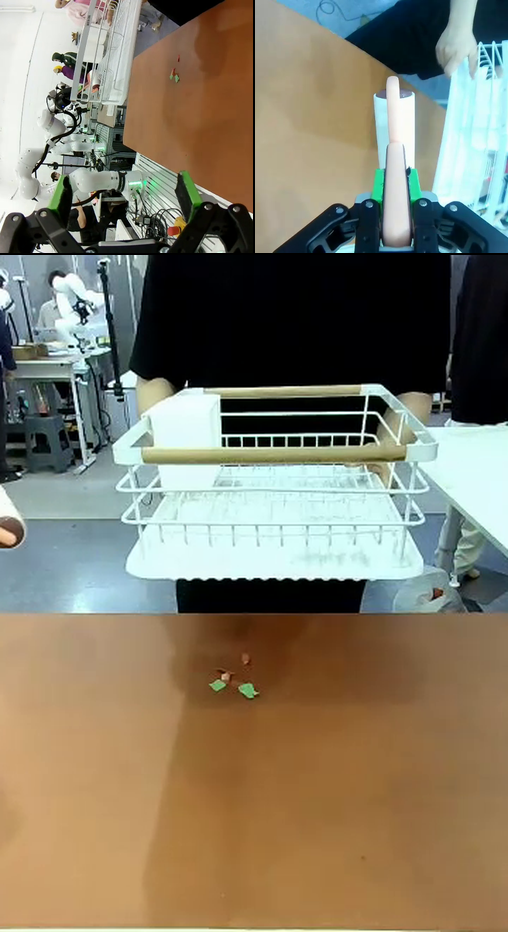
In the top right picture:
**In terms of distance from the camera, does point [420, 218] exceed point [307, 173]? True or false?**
False

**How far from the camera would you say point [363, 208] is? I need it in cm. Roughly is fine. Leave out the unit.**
10

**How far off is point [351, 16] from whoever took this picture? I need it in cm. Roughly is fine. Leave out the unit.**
137

